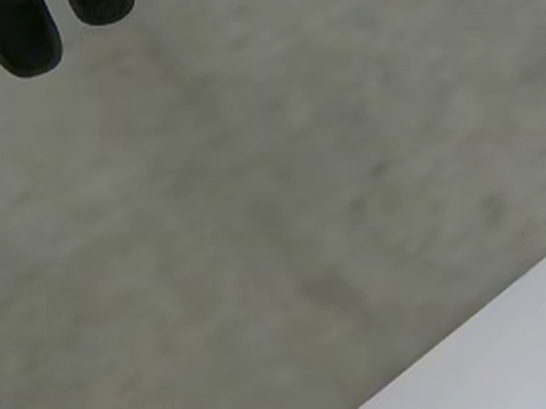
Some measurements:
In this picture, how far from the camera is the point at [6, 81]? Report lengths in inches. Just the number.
26.0
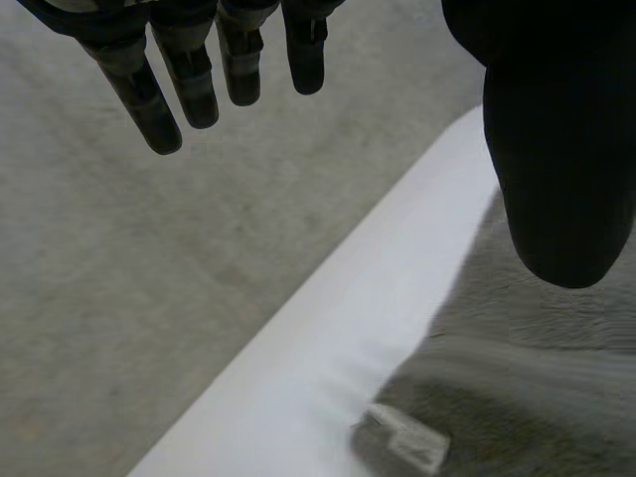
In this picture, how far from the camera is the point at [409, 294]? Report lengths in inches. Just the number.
15.5
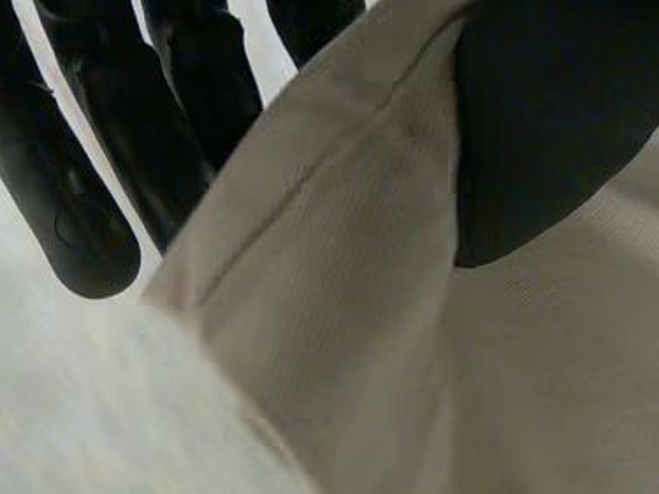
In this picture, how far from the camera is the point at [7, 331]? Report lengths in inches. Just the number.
25.5
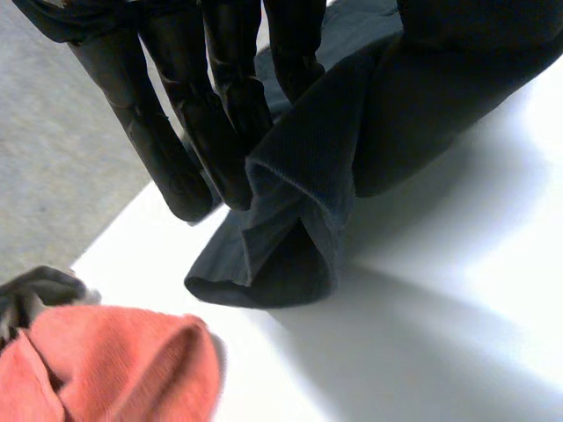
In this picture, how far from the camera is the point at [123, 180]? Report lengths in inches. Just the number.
25.6
